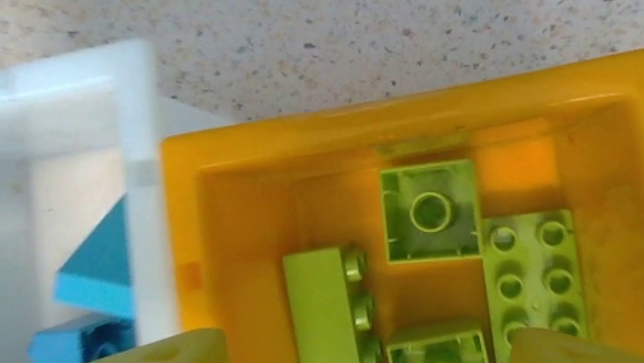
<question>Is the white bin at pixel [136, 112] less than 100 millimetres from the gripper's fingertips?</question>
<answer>yes</answer>
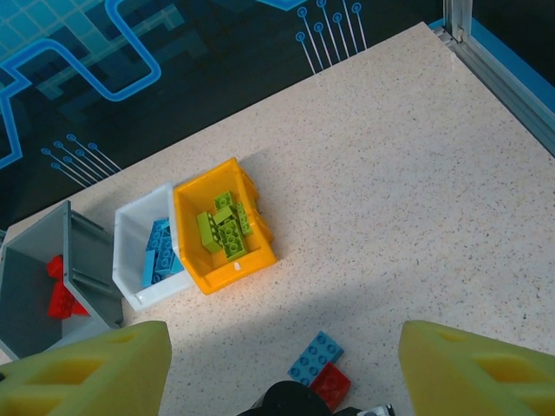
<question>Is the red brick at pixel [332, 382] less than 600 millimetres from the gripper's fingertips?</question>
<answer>yes</answer>
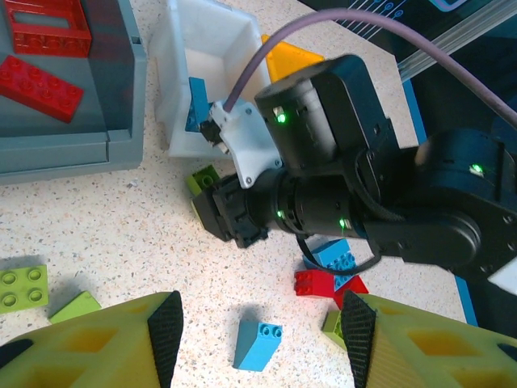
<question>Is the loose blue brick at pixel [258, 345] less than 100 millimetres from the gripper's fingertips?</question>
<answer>no</answer>
